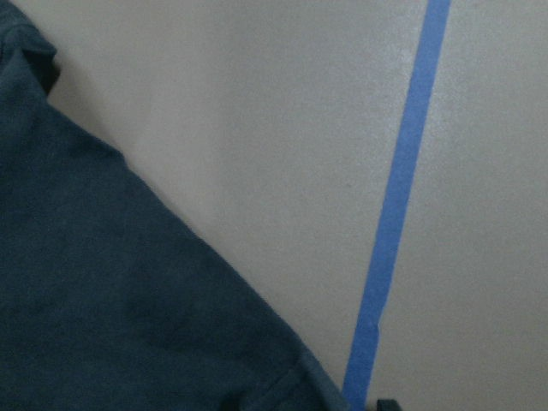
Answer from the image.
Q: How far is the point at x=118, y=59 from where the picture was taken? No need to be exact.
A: 19 centimeters.
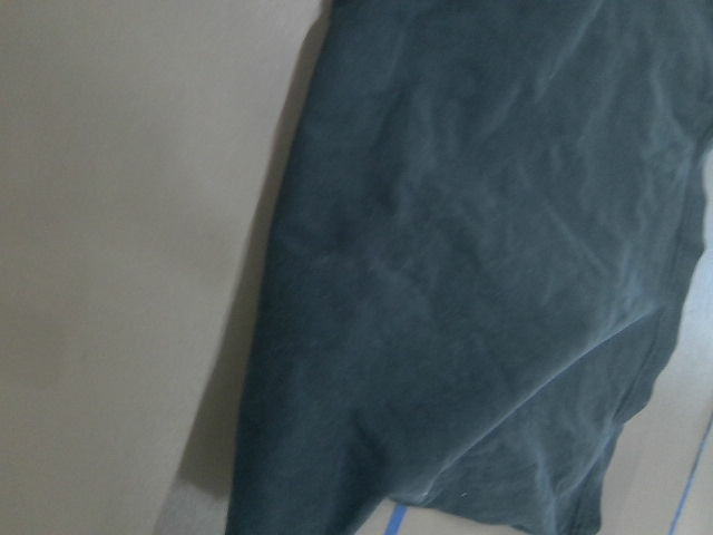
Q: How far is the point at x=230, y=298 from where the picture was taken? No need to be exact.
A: 18 centimeters.
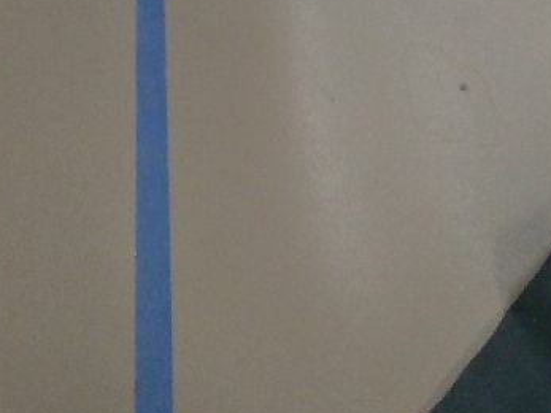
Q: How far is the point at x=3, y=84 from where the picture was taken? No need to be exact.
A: 23 centimeters.
